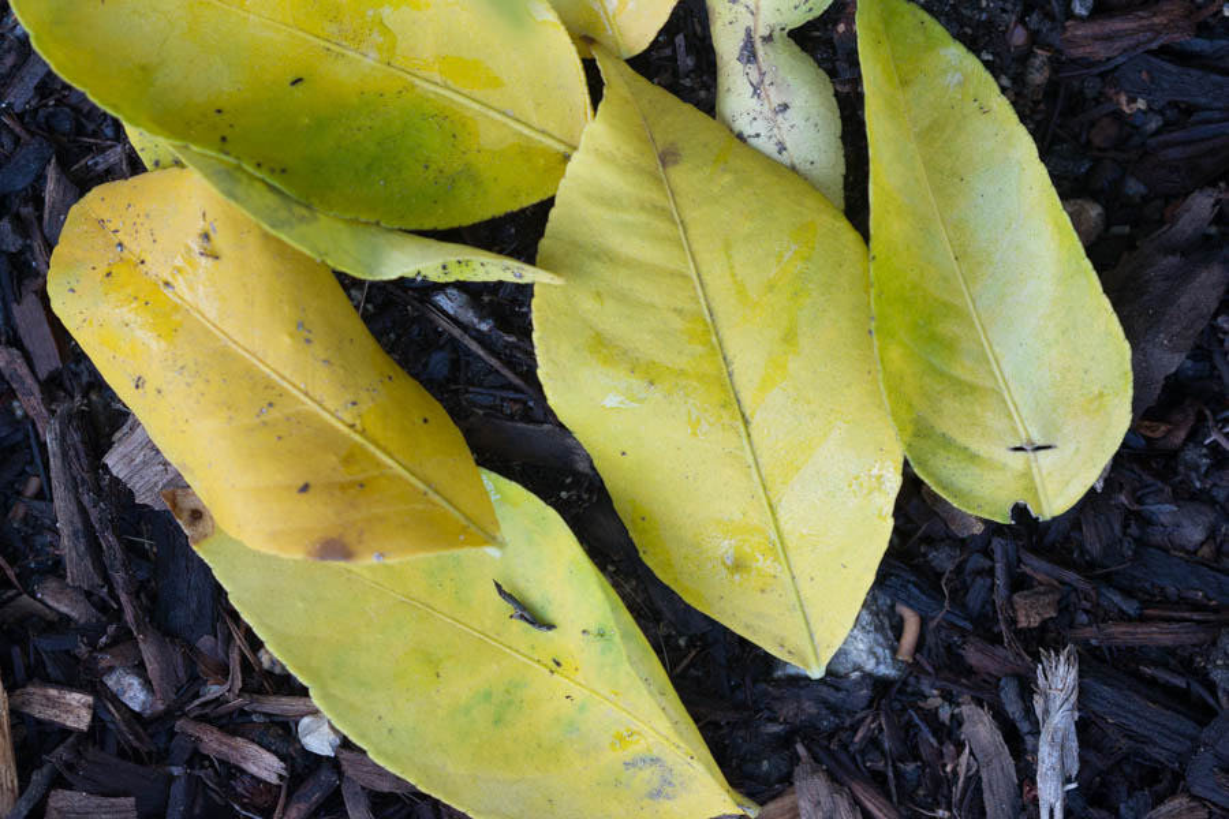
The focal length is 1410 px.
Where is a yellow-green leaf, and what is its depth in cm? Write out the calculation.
Pixel: (720, 366)
Opposite edges: (605, 55), (818, 672)
Size in the image = sqrt((818 - 605)^2 + (672 - 55)^2) = 653 px
Real size ≈ 9.8 cm
Depth = focal length * real size / size in the image = 1410 * 9.8 / 653 = 21.2 cm
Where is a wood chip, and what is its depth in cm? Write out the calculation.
Pixel: (70, 508)
Opposite edges: (56, 411), (85, 588)
Size in the image = sqrt((85 - 56)^2 + (588 - 411)^2) = 179 px
Real size ≈ 3.1 cm
Depth = focal length * real size / size in the image = 1410 * 3.1 / 179 = 24.4 cm
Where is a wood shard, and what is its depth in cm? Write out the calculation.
Pixel: (234, 751)
Opposite edges: (176, 722), (284, 776)
Size in the image = sqrt((284 - 176)^2 + (776 - 722)^2) = 121 px
Real size ≈ 2.1 cm
Depth = focal length * real size / size in the image = 1410 * 2.1 / 121 = 24.5 cm
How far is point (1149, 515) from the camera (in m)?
0.237
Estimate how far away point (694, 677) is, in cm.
24.1
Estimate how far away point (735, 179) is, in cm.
21.2
